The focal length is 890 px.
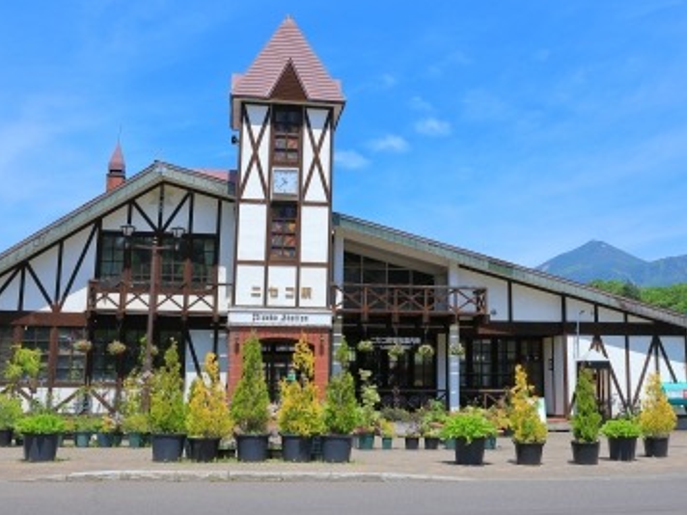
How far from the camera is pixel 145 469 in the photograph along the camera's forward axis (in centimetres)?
1363

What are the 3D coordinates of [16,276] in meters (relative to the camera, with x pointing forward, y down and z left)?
(26.69, 0.54, 9.57)

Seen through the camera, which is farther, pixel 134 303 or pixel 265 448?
pixel 134 303

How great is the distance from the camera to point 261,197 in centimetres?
2643

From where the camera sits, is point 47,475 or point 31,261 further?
point 31,261

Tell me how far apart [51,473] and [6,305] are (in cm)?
1430

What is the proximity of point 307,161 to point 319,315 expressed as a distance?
467 centimetres

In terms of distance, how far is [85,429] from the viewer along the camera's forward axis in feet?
63.4

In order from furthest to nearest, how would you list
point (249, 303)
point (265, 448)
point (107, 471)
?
1. point (249, 303)
2. point (265, 448)
3. point (107, 471)

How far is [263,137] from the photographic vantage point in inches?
1051

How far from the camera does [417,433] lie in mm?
19288

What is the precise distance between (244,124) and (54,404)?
9.70m

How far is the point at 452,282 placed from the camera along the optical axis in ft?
90.9

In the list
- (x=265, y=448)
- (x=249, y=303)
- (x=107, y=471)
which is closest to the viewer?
(x=107, y=471)

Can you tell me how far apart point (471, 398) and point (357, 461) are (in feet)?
43.7

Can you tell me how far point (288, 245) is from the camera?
86.8ft

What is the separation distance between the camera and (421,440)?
65.9ft

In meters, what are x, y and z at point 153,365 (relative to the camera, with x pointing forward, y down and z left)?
(26.75, 3.16, 5.58)

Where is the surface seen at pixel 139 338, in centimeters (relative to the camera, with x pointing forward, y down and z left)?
(2682, 238, 600)

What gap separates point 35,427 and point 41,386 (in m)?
11.6

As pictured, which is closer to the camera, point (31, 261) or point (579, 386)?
point (579, 386)

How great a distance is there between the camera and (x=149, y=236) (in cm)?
2735

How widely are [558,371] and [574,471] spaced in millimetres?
14132
